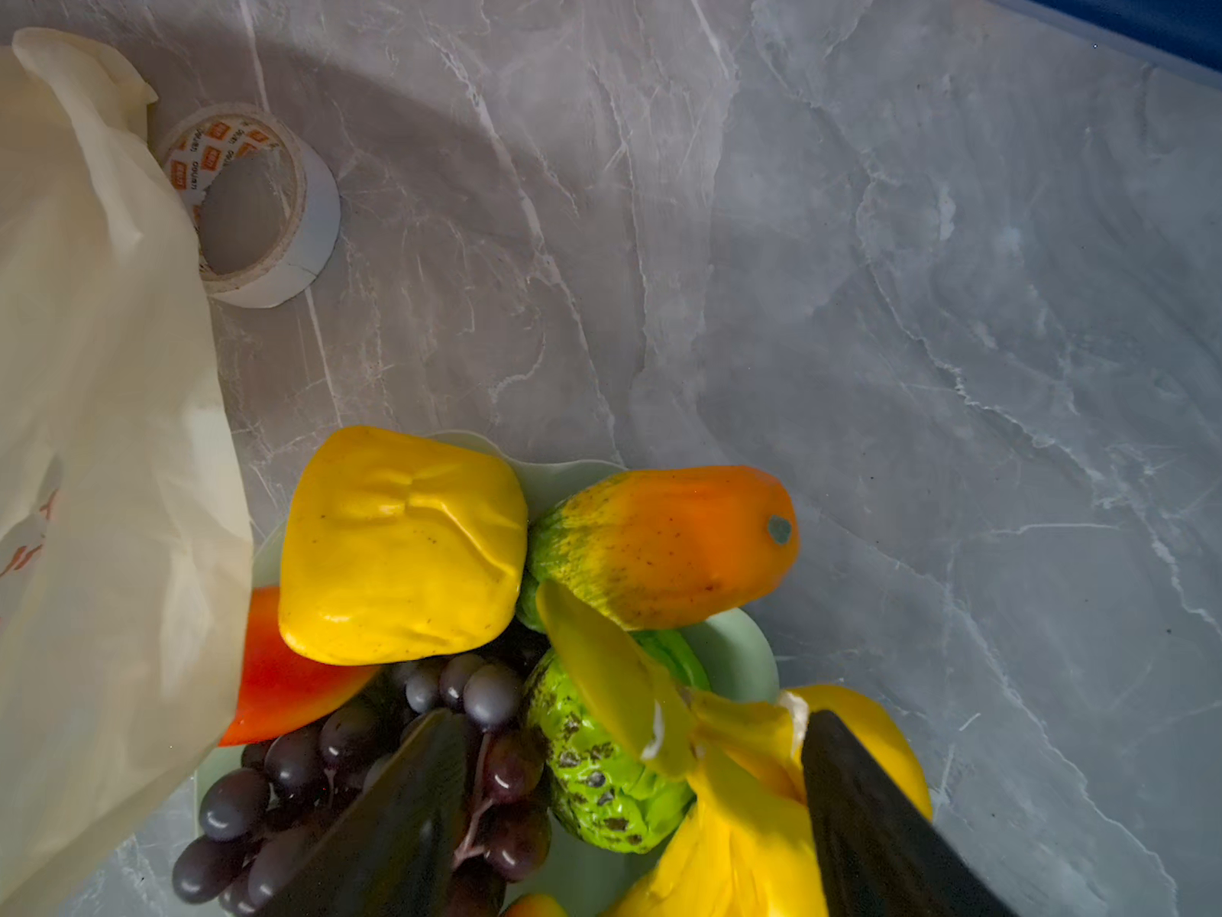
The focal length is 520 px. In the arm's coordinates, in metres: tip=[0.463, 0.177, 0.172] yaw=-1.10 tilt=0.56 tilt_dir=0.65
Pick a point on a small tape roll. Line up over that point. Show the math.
Small tape roll: pixel (222, 135)
Going straight down, the gripper lands at: (635, 735)
Offset right in the picture ≈ -0.234 m
Offset up in the picture ≈ 0.217 m
Picture right, in the arm's axes = (cos(yaw), sin(yaw)) = (cos(-1.10), sin(-1.10)) = (0.454, -0.891)
Picture up, in the arm's axes = (-sin(yaw), cos(yaw)) = (0.891, 0.454)
Move = offset right × picture right + offset up × picture up = -0.234 × (0.454, -0.891) + 0.217 × (0.891, 0.454) = (0.087, 0.307) m
Target = tip + move = (0.463, 0.177) + (0.087, 0.307) = (0.550, 0.484) m
Distance to move = √(0.087² + 0.307²) = 0.319 m
Already lined up (within 0.02 m)? 0.319 ≥ 0.02, so no
